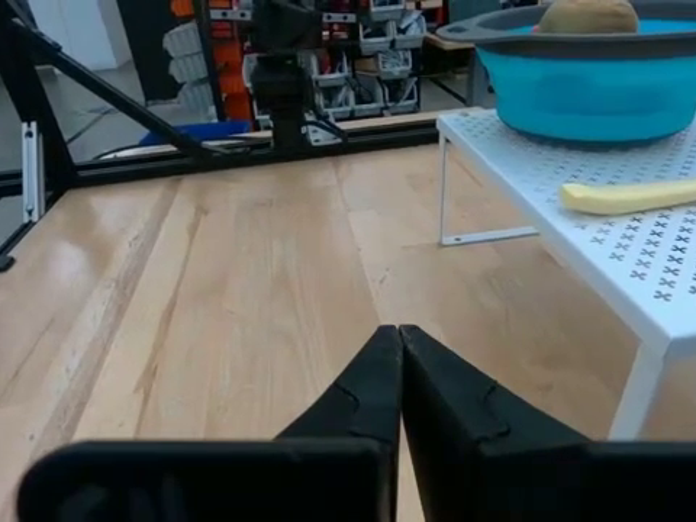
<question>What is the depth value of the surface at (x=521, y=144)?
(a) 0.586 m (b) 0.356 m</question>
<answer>b</answer>
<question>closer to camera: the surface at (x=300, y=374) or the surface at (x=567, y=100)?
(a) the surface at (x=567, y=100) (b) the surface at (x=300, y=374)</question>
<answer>a</answer>
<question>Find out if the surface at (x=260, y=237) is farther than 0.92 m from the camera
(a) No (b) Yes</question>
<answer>a</answer>
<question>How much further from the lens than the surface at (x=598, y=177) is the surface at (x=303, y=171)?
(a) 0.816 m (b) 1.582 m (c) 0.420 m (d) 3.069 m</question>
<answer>c</answer>
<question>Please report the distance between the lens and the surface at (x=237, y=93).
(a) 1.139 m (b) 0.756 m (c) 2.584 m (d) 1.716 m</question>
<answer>c</answer>
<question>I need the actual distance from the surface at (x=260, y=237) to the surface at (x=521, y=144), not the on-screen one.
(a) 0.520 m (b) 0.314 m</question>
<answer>b</answer>
